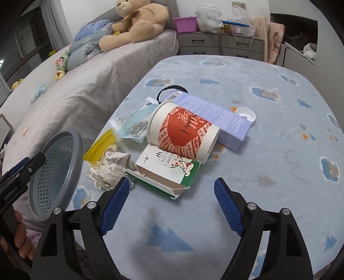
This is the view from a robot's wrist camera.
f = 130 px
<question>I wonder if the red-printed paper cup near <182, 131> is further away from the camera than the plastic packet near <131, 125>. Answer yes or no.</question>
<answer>no</answer>
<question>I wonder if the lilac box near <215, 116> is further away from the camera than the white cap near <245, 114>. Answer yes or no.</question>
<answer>no</answer>
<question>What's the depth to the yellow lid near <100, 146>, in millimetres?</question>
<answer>Somewhere near 173 millimetres.</answer>
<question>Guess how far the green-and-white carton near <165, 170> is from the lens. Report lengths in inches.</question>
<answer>6.2 inches.</answer>
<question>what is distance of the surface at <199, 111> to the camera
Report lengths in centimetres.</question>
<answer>19.6 centimetres.</answer>
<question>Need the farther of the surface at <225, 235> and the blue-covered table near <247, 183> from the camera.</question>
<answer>That would be the blue-covered table near <247, 183>.</answer>
